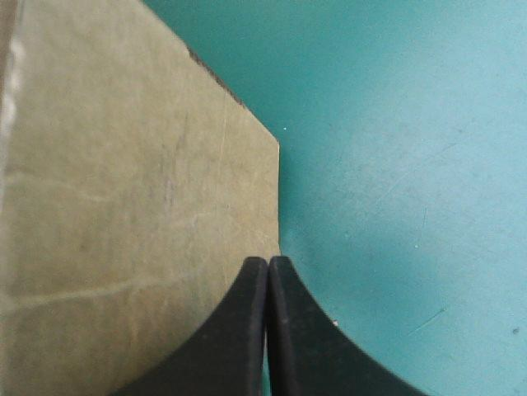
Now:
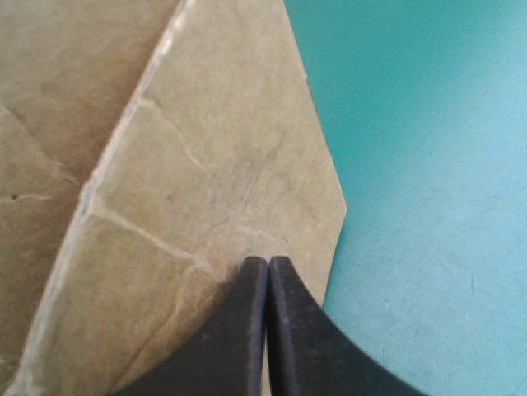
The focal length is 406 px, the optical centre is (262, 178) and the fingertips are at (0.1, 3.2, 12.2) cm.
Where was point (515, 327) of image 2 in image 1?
[457, 253]
